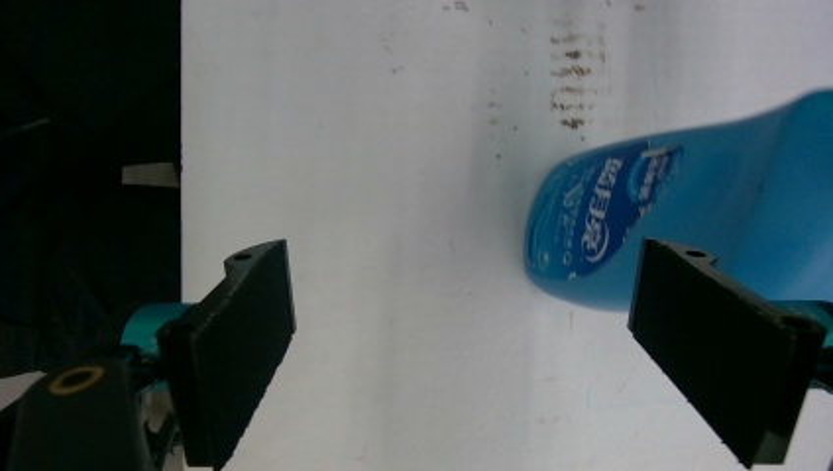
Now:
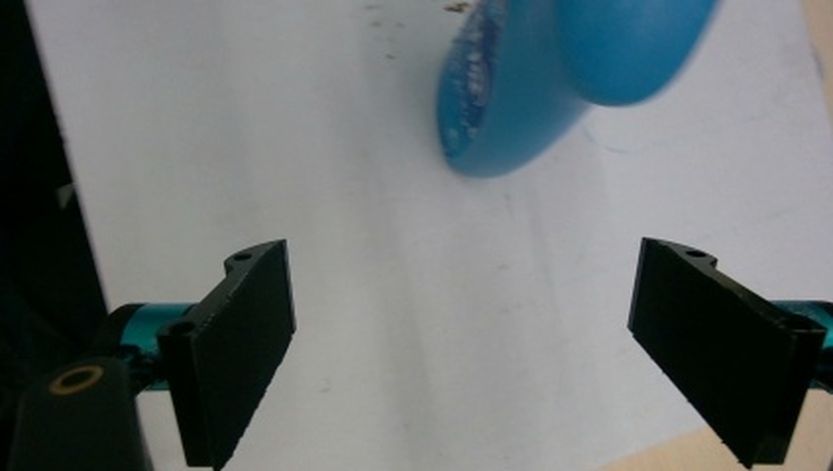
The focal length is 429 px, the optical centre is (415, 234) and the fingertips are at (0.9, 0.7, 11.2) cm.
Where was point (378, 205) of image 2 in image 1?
[451, 296]
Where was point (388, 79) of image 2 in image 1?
[490, 177]
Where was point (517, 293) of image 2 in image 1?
[556, 407]
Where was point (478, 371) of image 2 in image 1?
out of view
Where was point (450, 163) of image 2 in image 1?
[531, 275]
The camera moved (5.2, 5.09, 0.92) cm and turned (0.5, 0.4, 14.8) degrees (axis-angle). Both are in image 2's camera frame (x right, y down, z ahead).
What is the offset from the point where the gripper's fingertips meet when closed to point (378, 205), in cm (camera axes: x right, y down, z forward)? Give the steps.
Match in image 1: (451, 296)
Lens distortion: small
With the camera's turn undone = (451, 296) rotated by (-0.5, -0.4, -14.8) degrees = (463, 289)
Shift in x = 463 - 378 = 85 px
Pixels from centre = 463 - 415 = 48 px
Depth = (focal length * move right - pixels from centre * move ahead) / shift = (429 * 5.2 - 48 * 0.92) / 85 = (2230.8 - 44.16) / 85 = 2186.64 / 85 = 25.7 cm
Right of the camera = (x - centre x) * depth / focal length = (378 - 415) * 25.7 / 429 = -2.2 cm
Down from the camera = (y - centre y) * depth / focal length = (205 - 234) * 25.7 / 429 = -1.7 cm
From the fingertips = (right, down, depth) - fingertips = (-2.2, -1.7, 25.7) - (0.9, 0.7, 11.2) = (-3.1, -2.4, 14.5) cm
Between the fingers? no
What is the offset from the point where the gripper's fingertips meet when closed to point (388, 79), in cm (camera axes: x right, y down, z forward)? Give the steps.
Match in image 1: (490, 177)
Lens distortion: small
With the camera's turn undone = (490, 177) rotated by (-0.5, -0.4, -14.8) degrees = (470, 164)
Shift in y = 164 - 79 = 85 px
Pixels from centre = 164 - 234 = -70 px
Depth = (focal length * move down - pixels from centre * move ahead) / shift = (429 * 5.09 - (-70) * 0.92) / 85 = (2183.61 - (-64.4)) / 85 = 2248.01 / 85 = 26.4 cm
Right of the camera = (x - centre x) * depth / focal length = (388 - 415) * 26.4 / 429 = -1.7 cm
Down from the camera = (y - centre y) * depth / focal length = (79 - 234) * 26.4 / 429 = -9.5 cm
From the fingertips = (right, down, depth) - fingertips = (-1.7, -9.5, 26.4) - (0.9, 0.7, 11.2) = (-2.6, -10.2, 15.2) cm
Between the fingers? no
